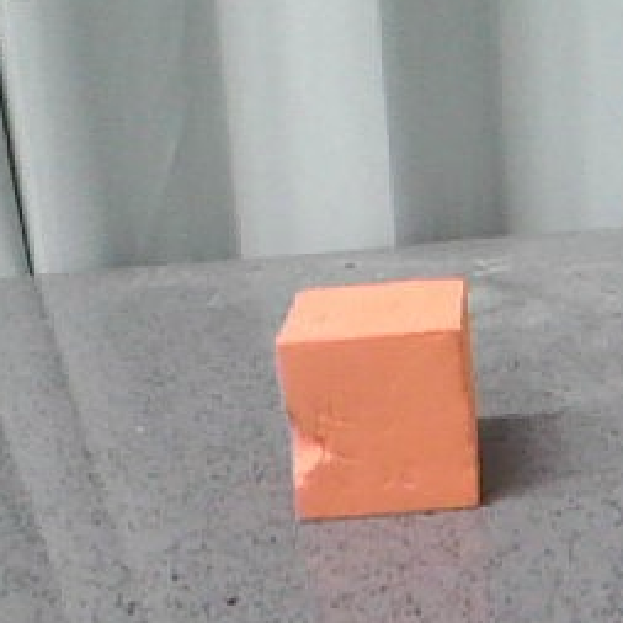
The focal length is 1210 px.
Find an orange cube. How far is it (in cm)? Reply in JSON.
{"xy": [373, 355], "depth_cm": 37.6}
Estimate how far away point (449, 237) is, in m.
0.745
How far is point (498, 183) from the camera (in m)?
0.732
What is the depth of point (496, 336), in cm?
56.1
